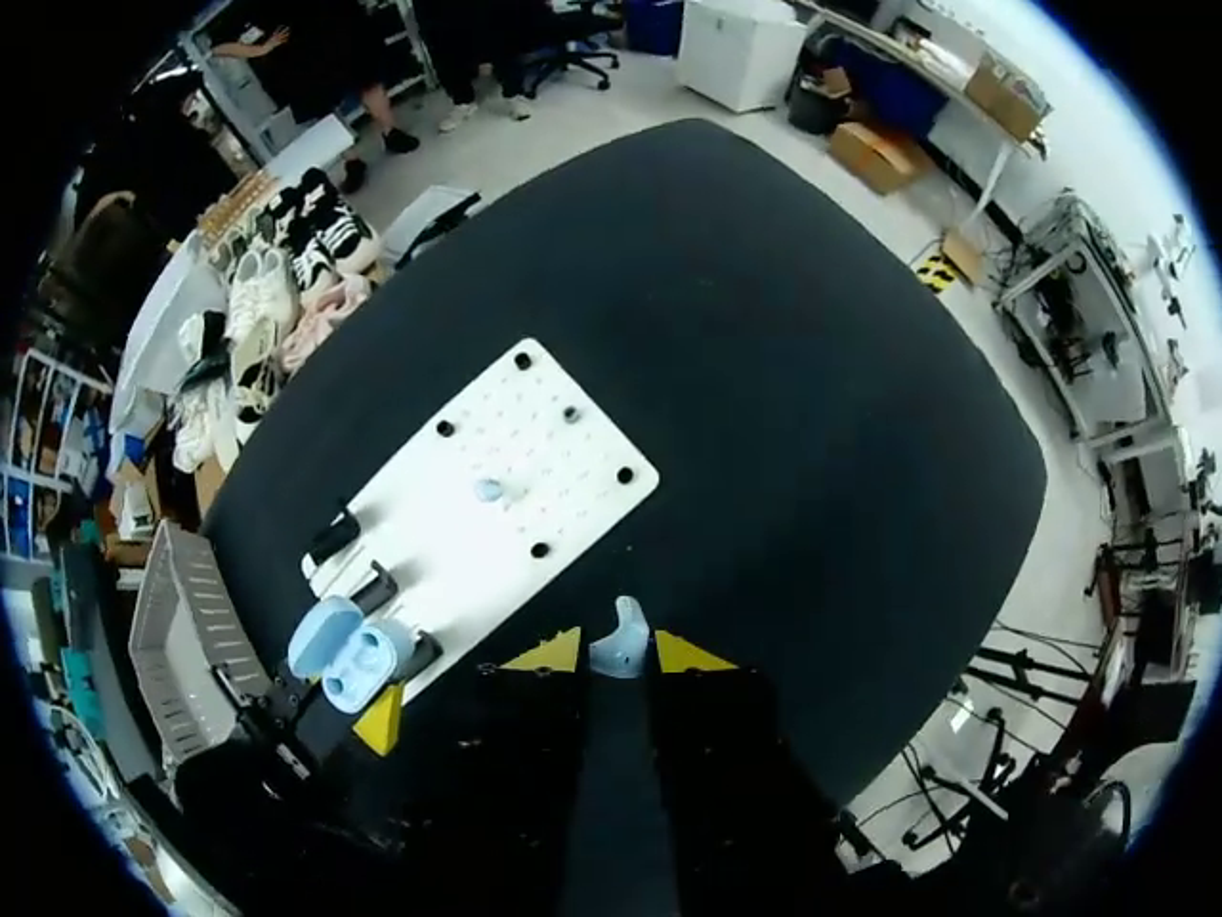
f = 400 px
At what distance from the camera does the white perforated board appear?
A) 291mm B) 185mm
A) 291mm

